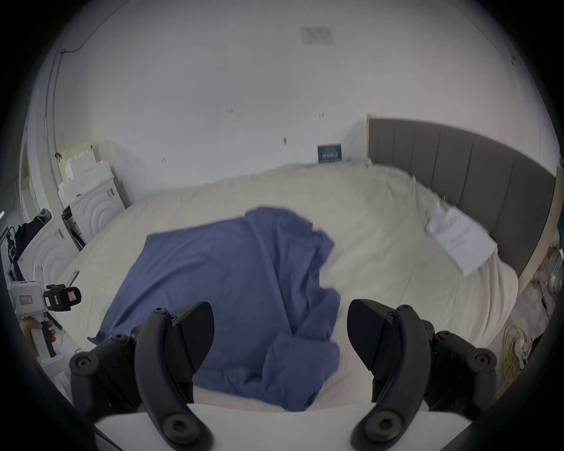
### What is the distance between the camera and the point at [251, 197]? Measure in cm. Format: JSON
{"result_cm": 71.3}

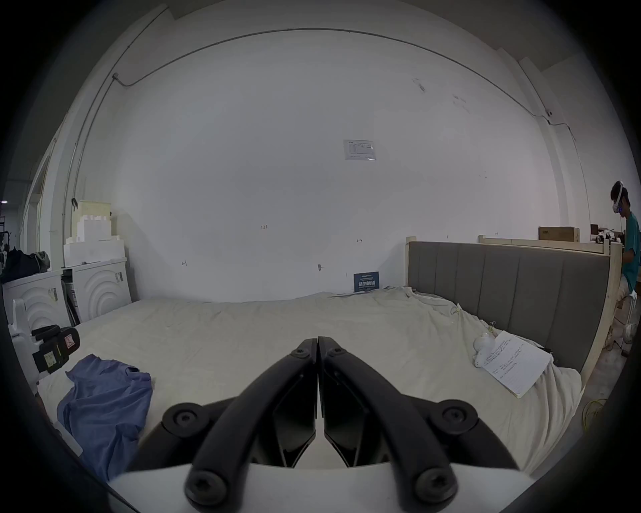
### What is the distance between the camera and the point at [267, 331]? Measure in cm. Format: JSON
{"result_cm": 71.3}

